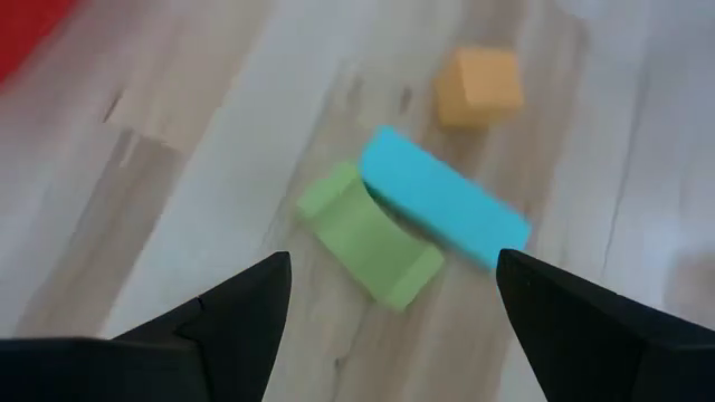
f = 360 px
The light blue bar at [447, 207] is, relative to the gripper in this image, on the right.
With the lime green arch-shaped block at [369, 236] and the orange block at [479, 87] compared, the object at the greater distance from the fingertips is the orange block.
The answer for where the light blue bar at [447, 207] is vertically in the image relative to the orange block at [479, 87] is down.
